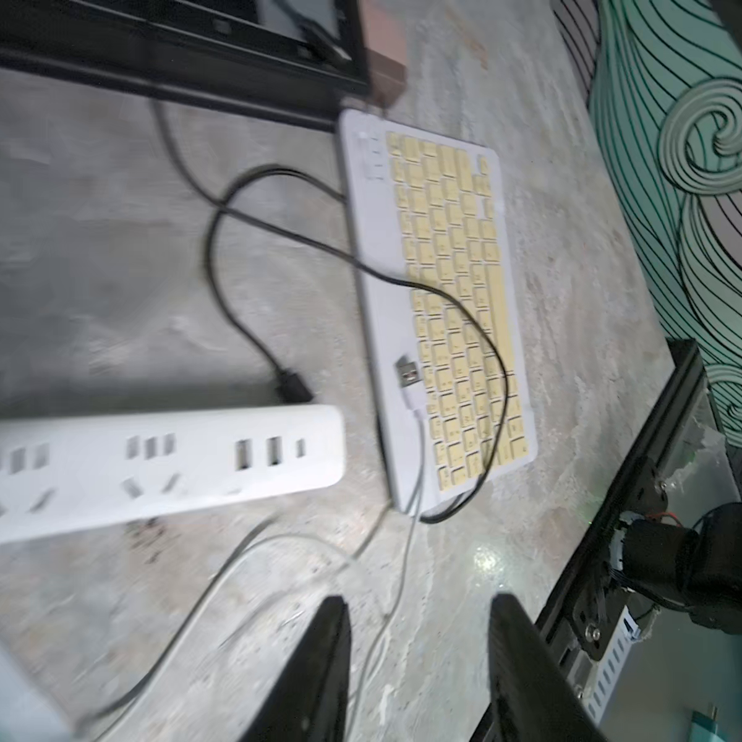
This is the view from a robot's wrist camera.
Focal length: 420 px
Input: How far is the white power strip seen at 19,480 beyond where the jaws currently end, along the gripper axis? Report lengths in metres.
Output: 0.056 m more.
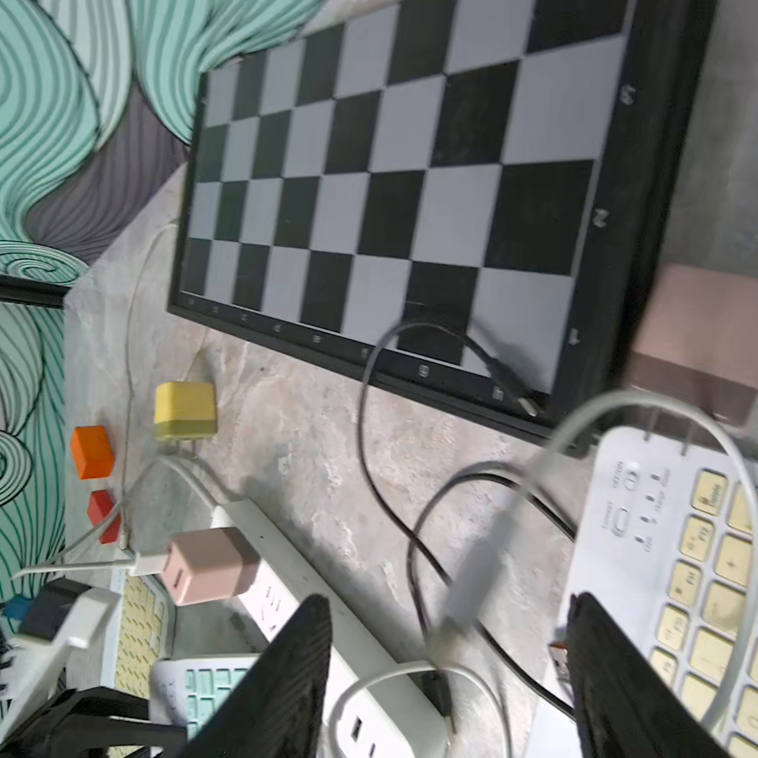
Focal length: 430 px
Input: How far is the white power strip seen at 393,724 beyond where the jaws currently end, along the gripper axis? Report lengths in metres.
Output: 0.054 m more.
